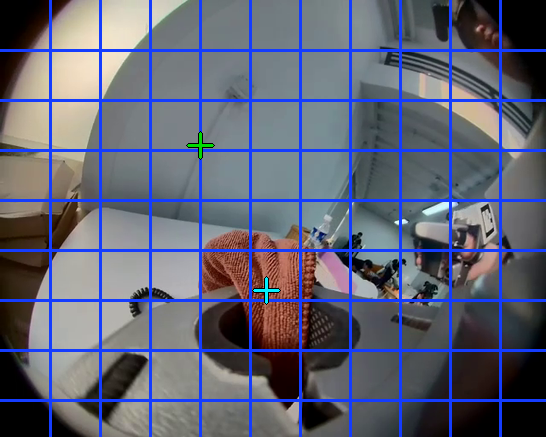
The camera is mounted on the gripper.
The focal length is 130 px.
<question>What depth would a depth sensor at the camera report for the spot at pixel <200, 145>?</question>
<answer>The range from the camera to the spot at pixel <200, 145> is 373 mm.</answer>
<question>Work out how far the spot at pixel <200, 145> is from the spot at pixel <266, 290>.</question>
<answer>Between the spot at pixel <200, 145> and the spot at pixel <266, 290>, the distance is 485 mm.</answer>
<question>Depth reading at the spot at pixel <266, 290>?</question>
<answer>The range from the camera to the spot at pixel <266, 290> is 80 mm.</answer>
